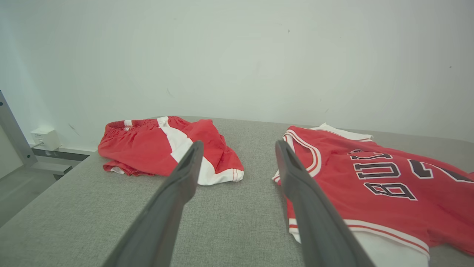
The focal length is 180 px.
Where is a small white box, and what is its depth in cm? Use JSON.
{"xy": [43, 134], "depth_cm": 71.0}
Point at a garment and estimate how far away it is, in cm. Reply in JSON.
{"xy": [145, 144], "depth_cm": 32.1}
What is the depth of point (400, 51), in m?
0.553
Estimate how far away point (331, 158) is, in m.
0.318
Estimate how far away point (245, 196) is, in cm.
25.0
